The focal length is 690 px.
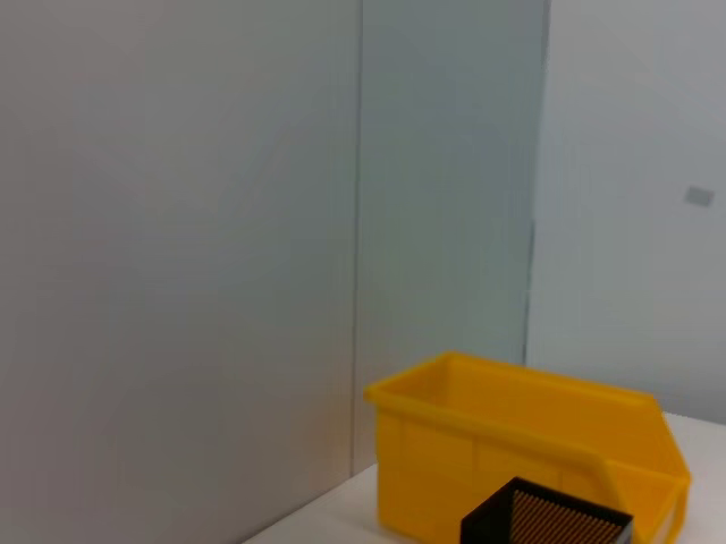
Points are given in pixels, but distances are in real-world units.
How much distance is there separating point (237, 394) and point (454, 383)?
0.218 metres

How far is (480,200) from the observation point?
814 mm

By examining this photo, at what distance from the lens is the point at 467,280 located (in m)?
0.814

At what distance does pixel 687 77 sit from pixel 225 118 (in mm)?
638

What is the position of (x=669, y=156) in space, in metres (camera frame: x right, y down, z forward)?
(0.397, -0.150, 0.881)

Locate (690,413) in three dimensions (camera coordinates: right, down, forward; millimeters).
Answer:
(442, 182, 922)

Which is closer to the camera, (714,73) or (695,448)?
(695,448)

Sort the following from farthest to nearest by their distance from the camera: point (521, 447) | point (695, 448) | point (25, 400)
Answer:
point (695, 448) → point (521, 447) → point (25, 400)

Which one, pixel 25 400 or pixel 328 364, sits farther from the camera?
pixel 328 364

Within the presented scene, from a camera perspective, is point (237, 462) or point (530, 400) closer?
point (237, 462)

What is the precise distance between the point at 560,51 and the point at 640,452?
1.823 ft

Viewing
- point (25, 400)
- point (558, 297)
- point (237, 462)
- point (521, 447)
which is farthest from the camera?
point (558, 297)

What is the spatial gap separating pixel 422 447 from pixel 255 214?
21.8 cm

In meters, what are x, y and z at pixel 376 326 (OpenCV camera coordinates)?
(0.020, 0.050, 0.666)

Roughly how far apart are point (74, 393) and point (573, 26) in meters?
0.761

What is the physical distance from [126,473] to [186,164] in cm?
20.9

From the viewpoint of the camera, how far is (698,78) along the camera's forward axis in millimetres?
855

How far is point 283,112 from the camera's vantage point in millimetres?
530

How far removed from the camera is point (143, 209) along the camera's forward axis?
1.452 feet

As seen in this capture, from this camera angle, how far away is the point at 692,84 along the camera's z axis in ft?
2.814

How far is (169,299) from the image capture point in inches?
18.44

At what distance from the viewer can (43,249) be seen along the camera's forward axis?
1.293 ft

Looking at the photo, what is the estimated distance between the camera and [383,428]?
0.550 m
